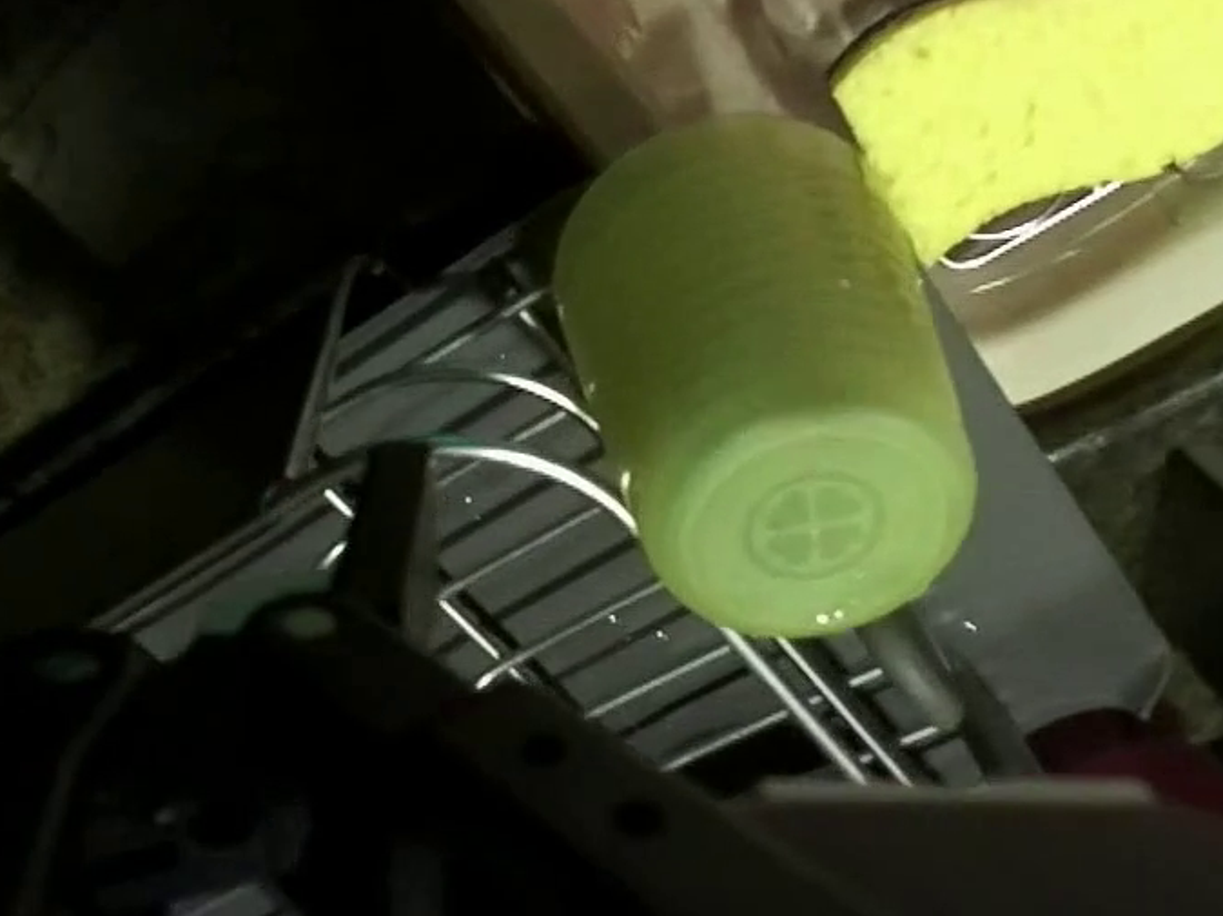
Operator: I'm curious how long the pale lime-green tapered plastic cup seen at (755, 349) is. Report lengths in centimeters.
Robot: Roughly 9.5 cm at its longest.
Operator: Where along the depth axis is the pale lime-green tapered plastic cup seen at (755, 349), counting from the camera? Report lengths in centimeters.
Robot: Around 21.6 cm.
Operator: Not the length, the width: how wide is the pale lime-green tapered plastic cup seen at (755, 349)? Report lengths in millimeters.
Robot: It measures about 60 mm.
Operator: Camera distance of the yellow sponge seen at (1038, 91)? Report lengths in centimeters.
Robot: 38.9 cm, roughly.
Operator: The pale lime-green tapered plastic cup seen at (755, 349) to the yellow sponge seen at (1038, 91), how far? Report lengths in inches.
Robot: Straight line: 8.6 in.
